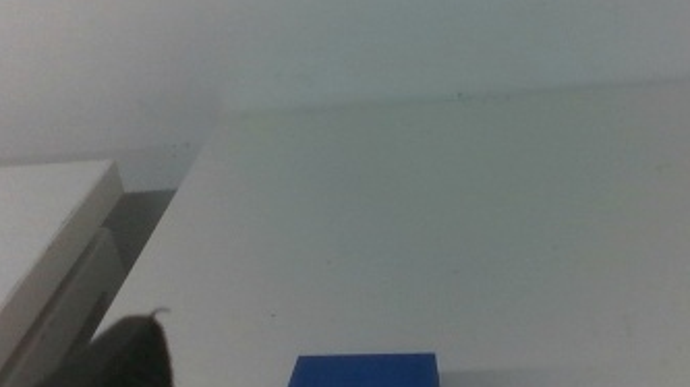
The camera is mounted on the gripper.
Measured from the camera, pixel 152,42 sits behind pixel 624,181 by 128 millimetres.
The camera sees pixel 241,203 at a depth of 553 millimetres.
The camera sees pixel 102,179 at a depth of 605 millimetres.
